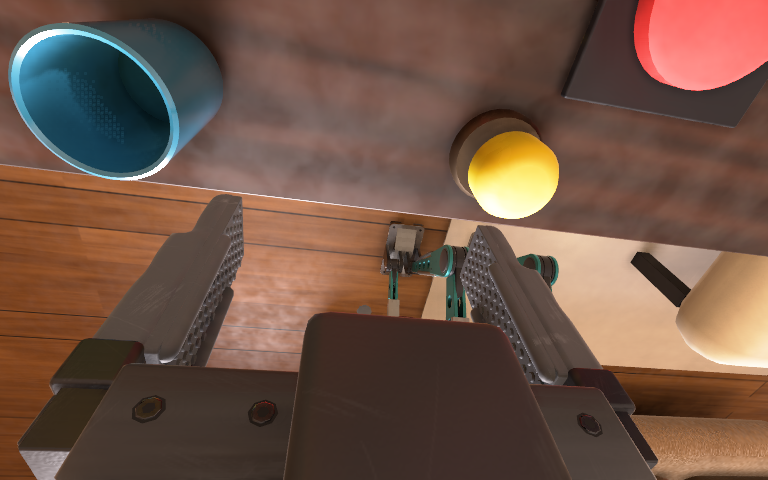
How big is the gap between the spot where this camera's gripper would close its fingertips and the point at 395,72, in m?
0.148

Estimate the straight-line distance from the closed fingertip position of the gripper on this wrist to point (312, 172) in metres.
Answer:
0.146

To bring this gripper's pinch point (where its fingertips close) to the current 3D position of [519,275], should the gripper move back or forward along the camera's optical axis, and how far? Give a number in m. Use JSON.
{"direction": "back", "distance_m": 0.029}

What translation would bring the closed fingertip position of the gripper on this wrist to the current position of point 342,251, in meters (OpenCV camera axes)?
(-0.131, 0.039, 1.115)

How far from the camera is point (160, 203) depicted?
113.2 centimetres

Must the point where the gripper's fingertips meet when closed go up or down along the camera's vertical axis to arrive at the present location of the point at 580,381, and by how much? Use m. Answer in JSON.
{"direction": "down", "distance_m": 0.035}

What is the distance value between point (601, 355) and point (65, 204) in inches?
81.45

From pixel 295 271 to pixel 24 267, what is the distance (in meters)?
0.867

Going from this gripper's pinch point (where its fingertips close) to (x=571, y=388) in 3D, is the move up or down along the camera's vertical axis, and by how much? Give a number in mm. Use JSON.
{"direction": "down", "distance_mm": 32}

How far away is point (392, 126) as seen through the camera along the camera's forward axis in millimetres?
272

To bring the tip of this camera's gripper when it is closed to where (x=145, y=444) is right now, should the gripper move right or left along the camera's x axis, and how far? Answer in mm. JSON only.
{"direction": "left", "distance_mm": 26}

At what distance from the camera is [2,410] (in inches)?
63.02

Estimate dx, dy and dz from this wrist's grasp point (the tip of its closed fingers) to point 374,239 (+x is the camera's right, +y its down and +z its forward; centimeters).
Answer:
(-2.2, -0.1, 109.7)

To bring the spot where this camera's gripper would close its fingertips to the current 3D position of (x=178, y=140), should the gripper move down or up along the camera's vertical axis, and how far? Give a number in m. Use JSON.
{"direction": "up", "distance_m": 0.049}

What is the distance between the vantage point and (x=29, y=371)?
4.868 ft

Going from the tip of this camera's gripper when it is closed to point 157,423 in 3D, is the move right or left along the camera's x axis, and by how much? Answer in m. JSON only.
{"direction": "left", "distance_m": 0.026}

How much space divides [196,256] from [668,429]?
75.10 inches

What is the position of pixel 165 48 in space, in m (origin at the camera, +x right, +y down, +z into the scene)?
(-0.108, -0.095, 0.186)

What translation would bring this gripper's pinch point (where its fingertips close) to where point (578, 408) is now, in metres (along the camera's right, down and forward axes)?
(0.049, 0.034, -0.083)

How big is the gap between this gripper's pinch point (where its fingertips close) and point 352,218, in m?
1.053
